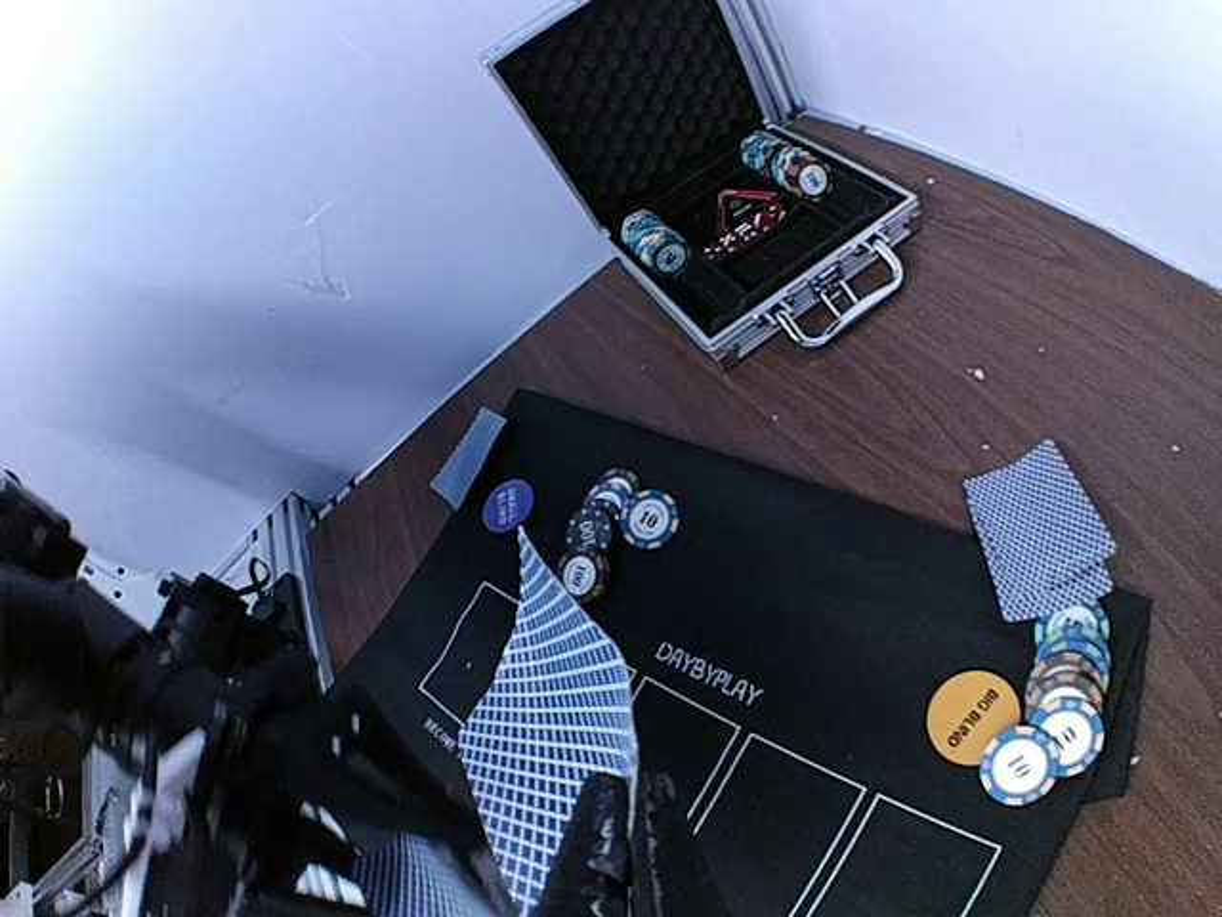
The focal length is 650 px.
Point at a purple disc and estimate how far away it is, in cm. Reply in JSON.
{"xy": [506, 507], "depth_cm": 49.5}
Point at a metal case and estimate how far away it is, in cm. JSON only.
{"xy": [631, 128], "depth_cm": 52.9}
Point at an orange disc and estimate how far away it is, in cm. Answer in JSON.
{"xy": [974, 707], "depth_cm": 27.3}
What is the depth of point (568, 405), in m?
0.514
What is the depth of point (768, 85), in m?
0.620
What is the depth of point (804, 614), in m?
0.345
